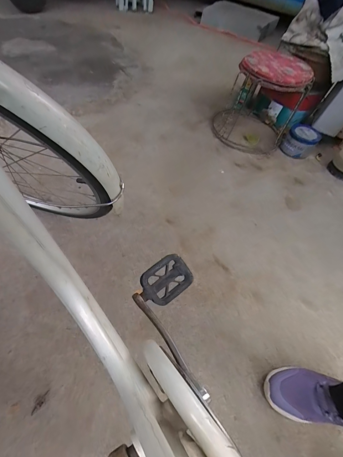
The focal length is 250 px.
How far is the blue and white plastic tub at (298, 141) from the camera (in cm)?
108.5
